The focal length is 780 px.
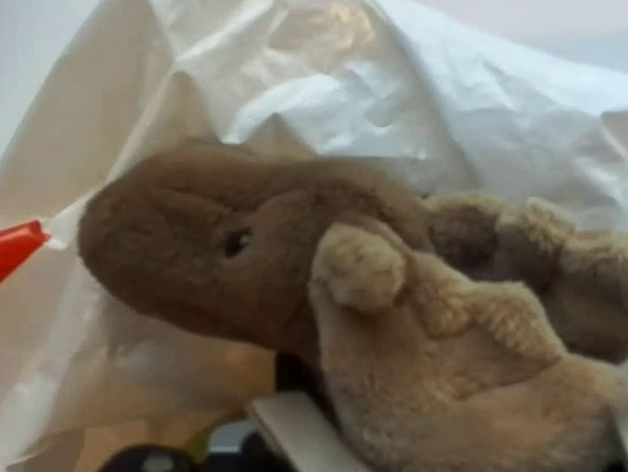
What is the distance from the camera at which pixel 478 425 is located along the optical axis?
0.115 m

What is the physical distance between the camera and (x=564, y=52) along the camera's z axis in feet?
0.714

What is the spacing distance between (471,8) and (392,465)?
0.515ft

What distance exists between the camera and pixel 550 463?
0.113m

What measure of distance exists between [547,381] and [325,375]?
0.033m

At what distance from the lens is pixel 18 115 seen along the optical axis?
324mm

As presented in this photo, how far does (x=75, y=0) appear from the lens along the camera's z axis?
0.310 metres

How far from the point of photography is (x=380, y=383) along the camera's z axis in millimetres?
118

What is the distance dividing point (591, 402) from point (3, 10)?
0.298m

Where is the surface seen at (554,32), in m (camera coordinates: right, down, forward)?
(0.065, -0.054, 0.219)

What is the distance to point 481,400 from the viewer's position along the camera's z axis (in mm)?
117

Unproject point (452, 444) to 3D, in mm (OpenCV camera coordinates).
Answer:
(20, 31, 113)

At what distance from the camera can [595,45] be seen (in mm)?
214

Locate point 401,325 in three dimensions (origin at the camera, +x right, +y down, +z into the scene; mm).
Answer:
(13, 14, 121)

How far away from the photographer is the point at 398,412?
0.380 feet
